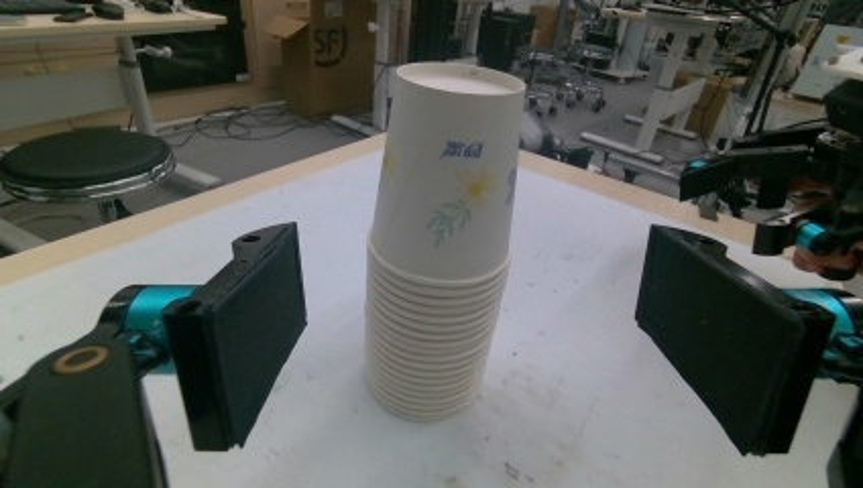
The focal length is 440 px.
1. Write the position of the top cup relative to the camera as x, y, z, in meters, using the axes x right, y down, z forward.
[0.004, -0.008, 0.181]
